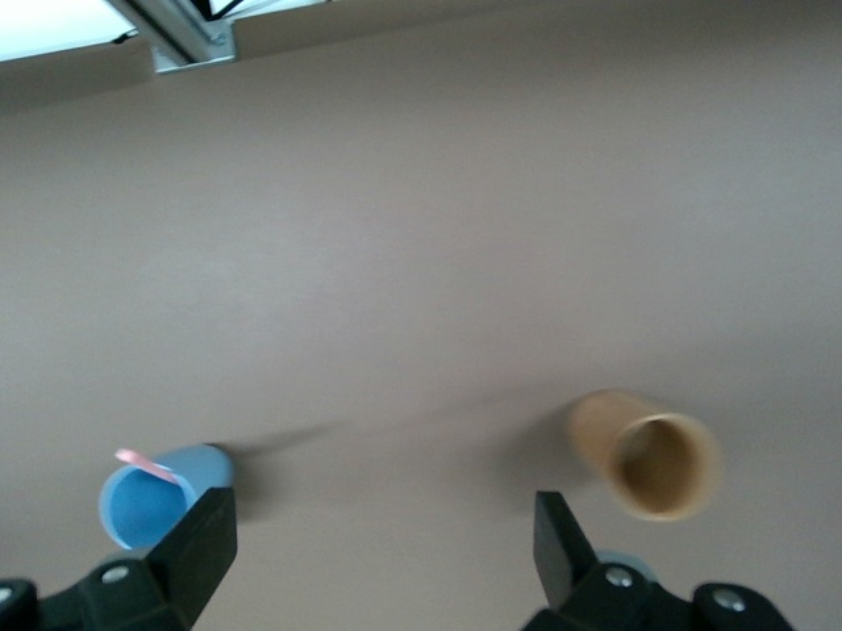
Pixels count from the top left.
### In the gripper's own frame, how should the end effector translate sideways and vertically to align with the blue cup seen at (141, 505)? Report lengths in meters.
Left: 0.248 m, down: 0.149 m.

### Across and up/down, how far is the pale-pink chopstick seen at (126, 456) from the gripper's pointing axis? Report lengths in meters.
Left: 0.242 m, down: 0.091 m.

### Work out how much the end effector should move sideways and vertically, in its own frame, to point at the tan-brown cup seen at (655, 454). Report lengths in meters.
Right: 0.232 m, down: 0.105 m.

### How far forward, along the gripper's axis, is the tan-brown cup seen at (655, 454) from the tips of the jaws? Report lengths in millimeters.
302 mm.

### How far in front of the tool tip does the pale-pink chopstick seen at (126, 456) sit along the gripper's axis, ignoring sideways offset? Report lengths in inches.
10.4 in.

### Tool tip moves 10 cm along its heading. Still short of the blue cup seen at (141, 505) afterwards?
Yep.

